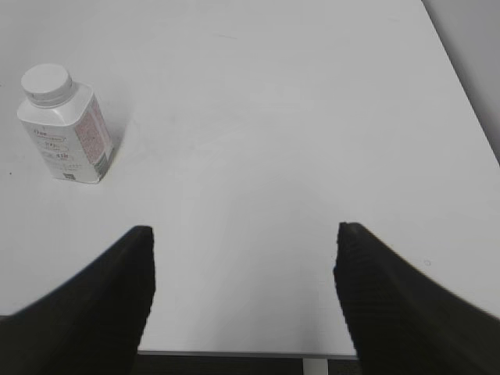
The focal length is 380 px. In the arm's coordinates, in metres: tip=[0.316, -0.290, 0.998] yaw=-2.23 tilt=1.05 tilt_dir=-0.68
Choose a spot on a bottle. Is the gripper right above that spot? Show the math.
Bottle: pixel (73, 141)
Spot straight below the gripper: below the image
Offset right in the image ≈ -0.153 m
Offset up in the image ≈ 0.190 m
Image right, in the arm's axes = (cos(yaw), sin(yaw)) = (cos(-2.23), sin(-2.23)) = (-0.612, -0.790)
Image up, in the arm's axes = (-sin(yaw), cos(yaw)) = (0.790, -0.612)
Move = offset right × image right + offset up × image up = -0.153 × (-0.612, -0.790) + 0.190 × (0.790, -0.612) = (0.244, 0.005) m
New position = tip + move = (0.316, -0.290) + (0.244, 0.005) = (0.560, -0.285) m
Length of the move = √(0.244² + 0.005²) = 0.244 m
Lined up (within 0.02 m)? 0.244 ≥ 0.02, so no
